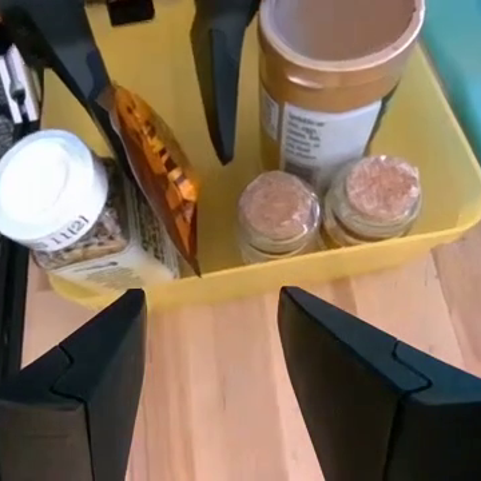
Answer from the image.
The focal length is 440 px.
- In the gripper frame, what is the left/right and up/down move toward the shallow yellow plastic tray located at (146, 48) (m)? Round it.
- Move the gripper 0.03 m left and 0.07 m up.
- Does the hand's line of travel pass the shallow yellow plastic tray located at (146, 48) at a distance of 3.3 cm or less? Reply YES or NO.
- NO
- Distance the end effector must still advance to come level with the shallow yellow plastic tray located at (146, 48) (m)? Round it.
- Still 0.25 m.
